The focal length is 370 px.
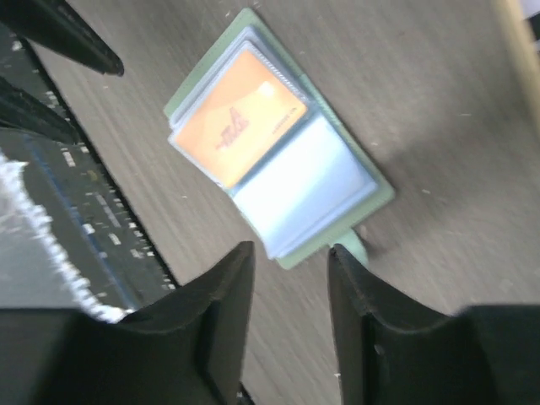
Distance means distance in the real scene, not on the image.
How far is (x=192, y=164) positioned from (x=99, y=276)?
16.9cm

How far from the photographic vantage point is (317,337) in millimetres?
288

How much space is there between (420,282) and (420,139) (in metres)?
0.10

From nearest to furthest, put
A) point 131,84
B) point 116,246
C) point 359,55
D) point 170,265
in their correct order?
point 359,55
point 131,84
point 170,265
point 116,246

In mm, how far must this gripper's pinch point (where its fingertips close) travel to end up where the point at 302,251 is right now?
122

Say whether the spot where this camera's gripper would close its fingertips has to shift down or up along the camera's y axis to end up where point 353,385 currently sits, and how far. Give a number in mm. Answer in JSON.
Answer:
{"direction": "down", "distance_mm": 24}

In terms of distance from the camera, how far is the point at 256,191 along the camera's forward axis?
0.27 metres

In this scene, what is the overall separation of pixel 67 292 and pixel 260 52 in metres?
0.33

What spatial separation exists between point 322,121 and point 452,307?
153mm

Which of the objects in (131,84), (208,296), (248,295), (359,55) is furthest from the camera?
(131,84)

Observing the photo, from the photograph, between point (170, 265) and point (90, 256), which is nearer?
point (170, 265)

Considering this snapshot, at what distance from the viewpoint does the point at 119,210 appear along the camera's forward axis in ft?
1.14

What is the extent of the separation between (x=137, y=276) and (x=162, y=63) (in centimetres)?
19.6

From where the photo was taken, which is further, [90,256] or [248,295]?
[90,256]

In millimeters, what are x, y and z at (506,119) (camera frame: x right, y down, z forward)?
(135, -48, 199)

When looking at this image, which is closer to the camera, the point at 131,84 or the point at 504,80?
the point at 504,80

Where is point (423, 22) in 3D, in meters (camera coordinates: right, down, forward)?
(0.089, -0.105, 0.206)

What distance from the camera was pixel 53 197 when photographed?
1.235 ft

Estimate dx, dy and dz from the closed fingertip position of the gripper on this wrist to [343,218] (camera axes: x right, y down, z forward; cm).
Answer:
(4.3, -0.9, 9.9)

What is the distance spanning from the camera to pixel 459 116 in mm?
209

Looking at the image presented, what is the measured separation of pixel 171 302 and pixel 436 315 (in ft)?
0.20

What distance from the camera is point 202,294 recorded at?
0.302 feet

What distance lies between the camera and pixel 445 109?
0.21m

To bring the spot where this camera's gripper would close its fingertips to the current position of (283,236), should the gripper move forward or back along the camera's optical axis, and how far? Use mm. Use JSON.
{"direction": "forward", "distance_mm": 121}

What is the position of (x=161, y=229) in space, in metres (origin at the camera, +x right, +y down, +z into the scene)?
(-0.096, 0.025, 0.332)

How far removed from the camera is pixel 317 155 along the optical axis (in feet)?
0.80

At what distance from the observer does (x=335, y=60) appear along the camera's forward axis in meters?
0.23
